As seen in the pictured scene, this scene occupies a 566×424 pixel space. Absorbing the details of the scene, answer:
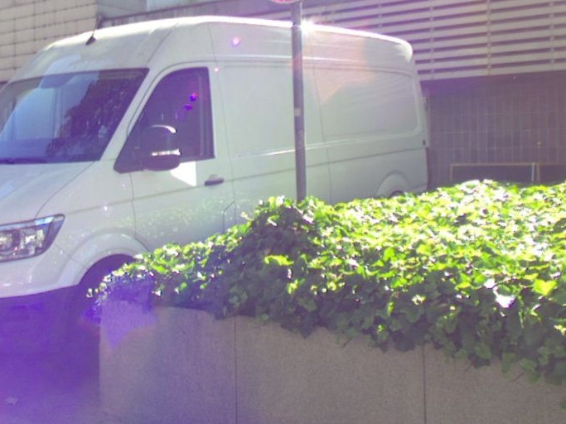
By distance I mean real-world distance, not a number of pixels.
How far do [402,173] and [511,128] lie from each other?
13.7ft

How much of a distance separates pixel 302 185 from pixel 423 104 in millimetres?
3121

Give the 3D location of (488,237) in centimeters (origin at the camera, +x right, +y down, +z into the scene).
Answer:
(101, 11, 444)

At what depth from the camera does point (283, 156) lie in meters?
7.27

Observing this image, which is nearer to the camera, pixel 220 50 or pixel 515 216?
pixel 515 216

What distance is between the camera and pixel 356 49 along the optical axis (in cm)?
868

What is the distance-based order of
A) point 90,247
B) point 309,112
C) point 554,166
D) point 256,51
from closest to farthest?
point 90,247 < point 256,51 < point 309,112 < point 554,166

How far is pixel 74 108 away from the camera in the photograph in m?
7.47

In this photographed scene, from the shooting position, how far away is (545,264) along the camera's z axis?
12.5ft

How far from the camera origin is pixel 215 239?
536 centimetres

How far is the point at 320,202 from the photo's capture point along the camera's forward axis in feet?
25.6

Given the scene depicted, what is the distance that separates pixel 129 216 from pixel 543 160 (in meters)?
8.61

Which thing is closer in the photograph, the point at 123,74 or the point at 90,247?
the point at 90,247

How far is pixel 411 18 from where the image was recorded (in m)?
12.8

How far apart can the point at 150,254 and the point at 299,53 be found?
3.29 metres

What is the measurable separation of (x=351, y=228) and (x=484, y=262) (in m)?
0.84

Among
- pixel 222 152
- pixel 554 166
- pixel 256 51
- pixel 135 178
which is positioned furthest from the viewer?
pixel 554 166

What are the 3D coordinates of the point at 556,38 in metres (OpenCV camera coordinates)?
(3.98, -2.53, 13.04)

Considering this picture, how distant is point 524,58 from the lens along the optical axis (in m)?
11.9

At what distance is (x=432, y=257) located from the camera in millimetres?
4106

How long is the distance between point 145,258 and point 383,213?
162 centimetres

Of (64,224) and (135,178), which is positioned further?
(135,178)

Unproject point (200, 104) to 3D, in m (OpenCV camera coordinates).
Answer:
(-0.64, -0.81, 6.40)
